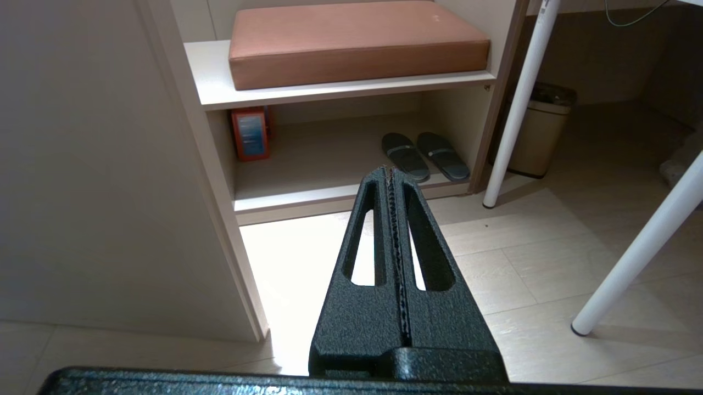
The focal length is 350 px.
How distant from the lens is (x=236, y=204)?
1141 millimetres

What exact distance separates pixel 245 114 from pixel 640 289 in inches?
50.59

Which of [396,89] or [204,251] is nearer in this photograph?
[204,251]

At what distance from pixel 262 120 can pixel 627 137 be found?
4.930ft

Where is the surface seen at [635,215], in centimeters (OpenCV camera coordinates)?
(92.9, 5.4, 116.2)

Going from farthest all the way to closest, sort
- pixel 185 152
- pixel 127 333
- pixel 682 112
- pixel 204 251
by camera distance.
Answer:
pixel 682 112, pixel 127 333, pixel 204 251, pixel 185 152

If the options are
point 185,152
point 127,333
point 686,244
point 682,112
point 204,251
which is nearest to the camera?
point 185,152

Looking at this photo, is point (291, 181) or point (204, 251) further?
point (291, 181)

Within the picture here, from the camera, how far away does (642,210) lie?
1.178 metres

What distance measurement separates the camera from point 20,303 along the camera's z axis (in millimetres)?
812

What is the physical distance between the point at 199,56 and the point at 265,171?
1.368ft

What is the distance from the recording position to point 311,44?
0.916 m

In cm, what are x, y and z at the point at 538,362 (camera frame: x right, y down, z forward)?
(43.1, 38.0, 82.2)

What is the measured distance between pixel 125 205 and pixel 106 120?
6.22 inches

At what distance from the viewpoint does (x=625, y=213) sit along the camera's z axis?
1.168 metres

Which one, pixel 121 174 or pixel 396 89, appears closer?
pixel 121 174

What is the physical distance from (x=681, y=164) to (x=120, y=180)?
5.418ft

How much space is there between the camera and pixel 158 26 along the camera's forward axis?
394mm

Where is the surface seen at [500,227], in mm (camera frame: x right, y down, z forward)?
(474, 90, 1142)

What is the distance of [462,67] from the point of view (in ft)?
3.280

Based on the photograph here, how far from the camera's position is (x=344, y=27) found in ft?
3.313

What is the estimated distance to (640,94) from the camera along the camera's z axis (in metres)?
1.809

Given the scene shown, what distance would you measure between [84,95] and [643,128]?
6.468 feet
